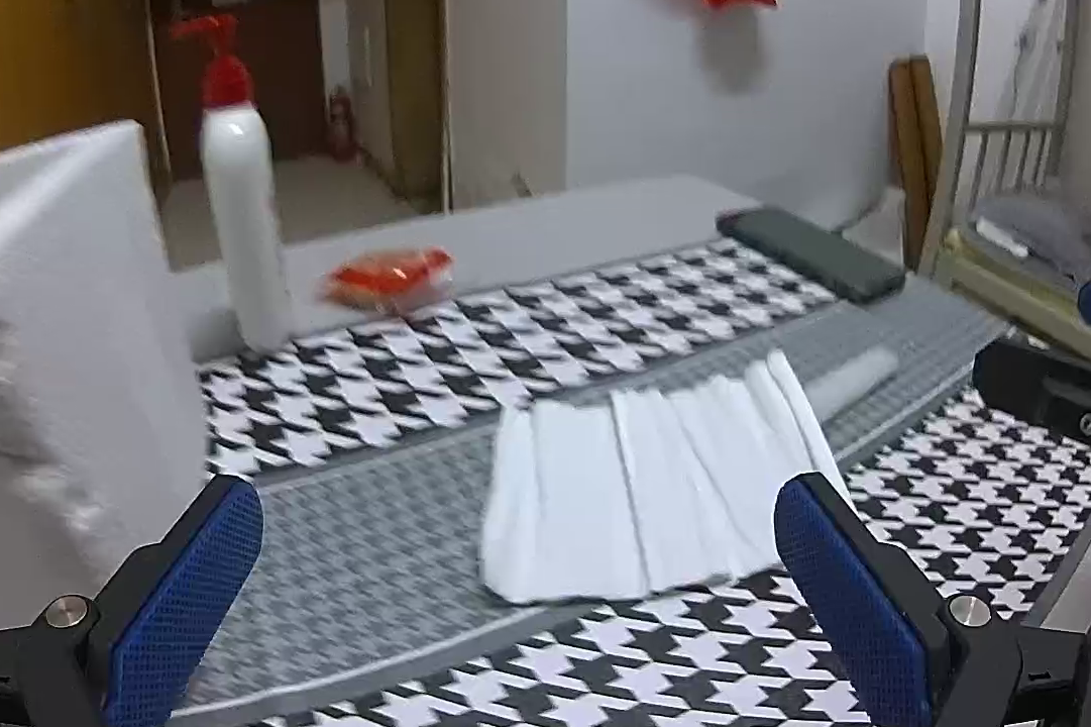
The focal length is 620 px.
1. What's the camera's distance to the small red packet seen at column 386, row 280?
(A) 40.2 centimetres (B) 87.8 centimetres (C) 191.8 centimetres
(A)
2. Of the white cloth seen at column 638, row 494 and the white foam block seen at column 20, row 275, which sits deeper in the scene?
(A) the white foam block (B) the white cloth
(B)
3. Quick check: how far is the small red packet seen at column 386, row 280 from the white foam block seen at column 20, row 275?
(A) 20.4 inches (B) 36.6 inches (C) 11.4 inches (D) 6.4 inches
(C)
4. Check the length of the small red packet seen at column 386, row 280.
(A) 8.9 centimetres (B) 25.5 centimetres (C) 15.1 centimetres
(A)
